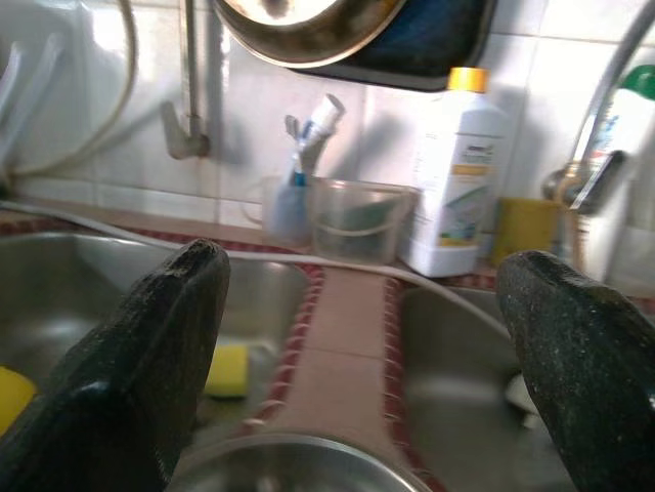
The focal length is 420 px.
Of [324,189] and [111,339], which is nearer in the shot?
[111,339]

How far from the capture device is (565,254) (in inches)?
19.97

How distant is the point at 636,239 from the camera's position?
473 millimetres

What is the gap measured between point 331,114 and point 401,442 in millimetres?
334

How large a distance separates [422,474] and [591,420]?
0.584 feet

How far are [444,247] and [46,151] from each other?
0.57m

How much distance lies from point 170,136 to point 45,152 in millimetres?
244

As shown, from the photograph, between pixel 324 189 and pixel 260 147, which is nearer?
pixel 324 189

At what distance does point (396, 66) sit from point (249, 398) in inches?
16.51

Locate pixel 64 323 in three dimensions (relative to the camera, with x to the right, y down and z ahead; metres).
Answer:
(-0.347, 0.111, 0.545)

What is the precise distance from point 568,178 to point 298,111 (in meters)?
0.34

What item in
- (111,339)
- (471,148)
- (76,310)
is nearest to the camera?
(111,339)

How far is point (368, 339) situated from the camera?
341mm

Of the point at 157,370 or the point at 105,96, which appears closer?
the point at 157,370

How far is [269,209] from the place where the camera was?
0.52 meters

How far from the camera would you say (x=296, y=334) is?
34.5cm

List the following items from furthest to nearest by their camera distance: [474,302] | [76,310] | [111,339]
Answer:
[76,310] → [474,302] → [111,339]

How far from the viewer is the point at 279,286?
1.633 ft

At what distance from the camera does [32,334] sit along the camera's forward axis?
0.53 metres

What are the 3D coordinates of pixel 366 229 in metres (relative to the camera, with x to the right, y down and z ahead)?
(0.044, -0.011, 0.451)

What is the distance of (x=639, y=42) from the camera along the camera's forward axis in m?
0.42

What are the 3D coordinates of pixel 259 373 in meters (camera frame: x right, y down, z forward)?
(-0.082, 0.163, 0.501)

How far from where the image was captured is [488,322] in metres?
0.47
